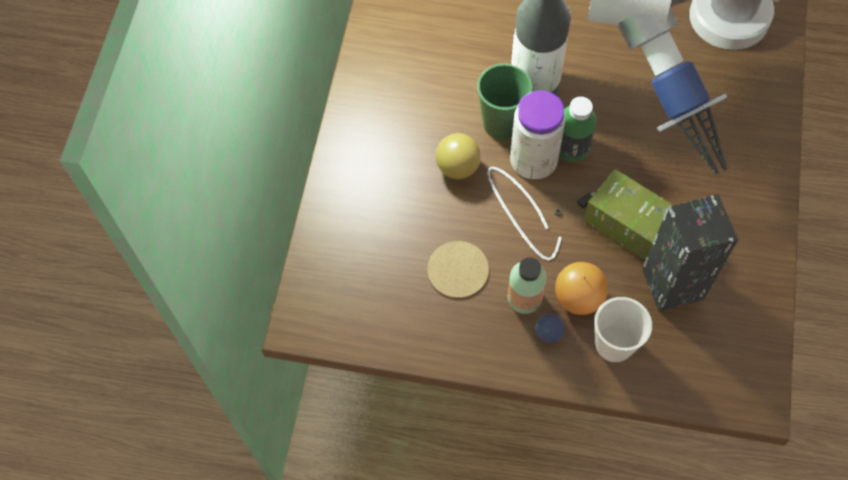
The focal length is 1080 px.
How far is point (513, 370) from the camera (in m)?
1.482
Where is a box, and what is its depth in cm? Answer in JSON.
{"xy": [689, 252], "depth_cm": 133.5}
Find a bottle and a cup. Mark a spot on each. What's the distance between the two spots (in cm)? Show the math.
Bottle: pixel (526, 286), depth ≈ 144.5 cm
Cup: pixel (504, 94), depth ≈ 162.9 cm
Gap in the image plane ≈ 28.3 cm
Depth gap = 162.9 - 144.5 = 18.4 cm
Total distance = sqrt(gap in the image plane^2 + depth gap^2) = sqrt(28.3^2 + 18.4^2) = 33.8 cm
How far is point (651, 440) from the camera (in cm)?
233.2
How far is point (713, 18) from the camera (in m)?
1.686
